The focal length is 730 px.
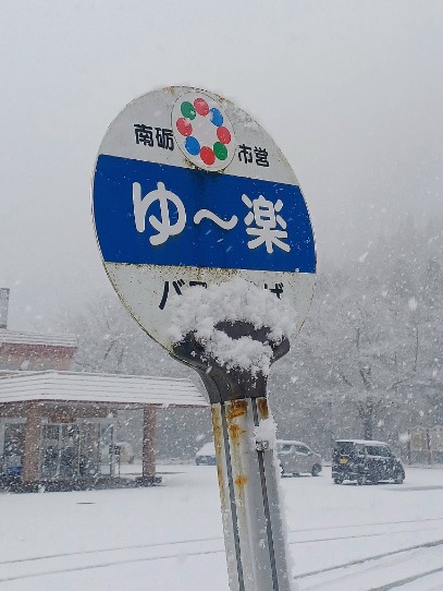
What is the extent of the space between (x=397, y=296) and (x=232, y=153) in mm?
52561

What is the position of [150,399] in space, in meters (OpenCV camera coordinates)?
(-2.39, 3.49, 25.75)

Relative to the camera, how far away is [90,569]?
10425mm

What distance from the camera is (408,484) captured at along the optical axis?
88.1ft

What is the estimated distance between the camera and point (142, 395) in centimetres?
2567

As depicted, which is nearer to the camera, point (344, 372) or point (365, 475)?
point (365, 475)

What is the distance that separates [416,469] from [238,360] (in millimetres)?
39036

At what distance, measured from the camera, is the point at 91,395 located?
2419 centimetres

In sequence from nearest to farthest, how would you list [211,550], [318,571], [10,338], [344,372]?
[318,571]
[211,550]
[10,338]
[344,372]

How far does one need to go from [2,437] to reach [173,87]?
2635cm

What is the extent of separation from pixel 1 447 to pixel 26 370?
7693 millimetres

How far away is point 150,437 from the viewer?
88.3ft

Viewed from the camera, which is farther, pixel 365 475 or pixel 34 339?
pixel 34 339

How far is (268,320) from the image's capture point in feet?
7.66

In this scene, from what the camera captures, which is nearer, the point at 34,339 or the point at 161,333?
the point at 161,333

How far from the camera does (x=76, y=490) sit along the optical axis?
2510cm

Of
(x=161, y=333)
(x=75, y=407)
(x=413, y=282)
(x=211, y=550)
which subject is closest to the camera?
(x=161, y=333)

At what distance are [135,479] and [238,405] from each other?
2598cm

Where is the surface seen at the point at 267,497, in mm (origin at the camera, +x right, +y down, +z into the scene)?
(139, 594, 2259)

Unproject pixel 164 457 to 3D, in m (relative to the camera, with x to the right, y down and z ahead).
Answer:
(-3.68, 10.53, 50.15)

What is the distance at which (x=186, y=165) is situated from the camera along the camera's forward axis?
244cm

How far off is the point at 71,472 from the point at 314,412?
2738 cm

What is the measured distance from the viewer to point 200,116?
254 centimetres
